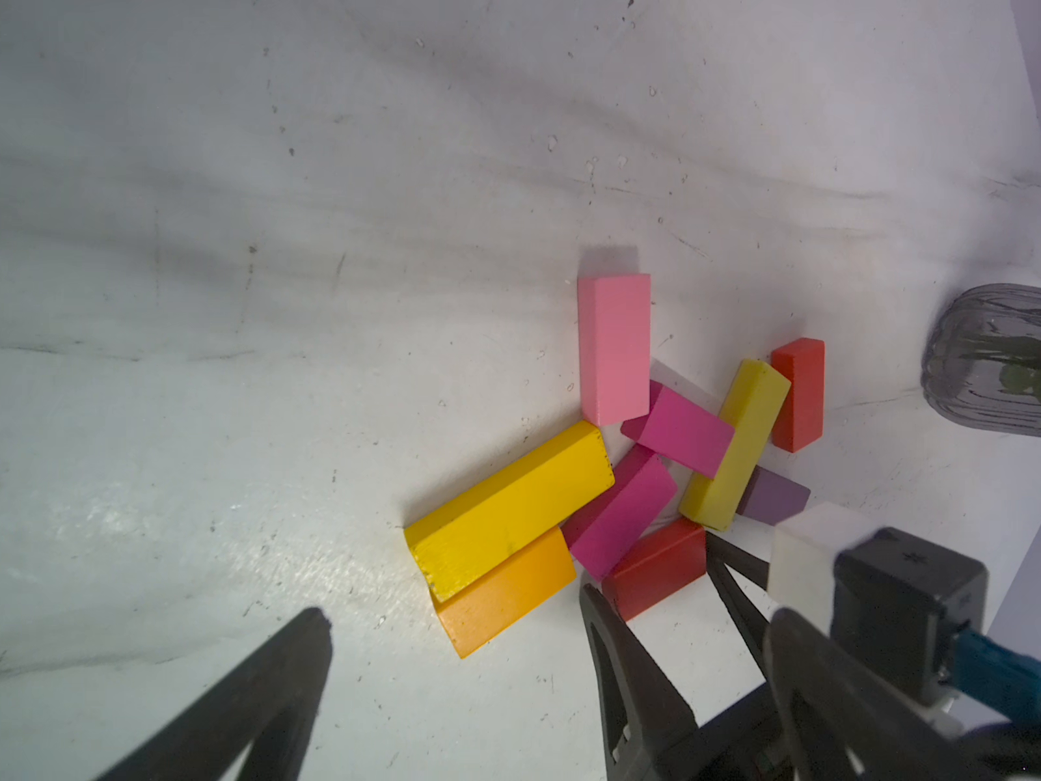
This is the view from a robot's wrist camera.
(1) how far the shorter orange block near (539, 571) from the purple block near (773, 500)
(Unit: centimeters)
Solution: Close to 15.5 centimeters.
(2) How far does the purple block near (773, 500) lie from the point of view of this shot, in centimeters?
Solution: The camera is 26.2 centimeters from the purple block near (773, 500).
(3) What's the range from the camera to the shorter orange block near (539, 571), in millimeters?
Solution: It's about 193 millimeters away.
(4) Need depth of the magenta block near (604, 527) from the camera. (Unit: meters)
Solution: Maybe 0.205 meters.
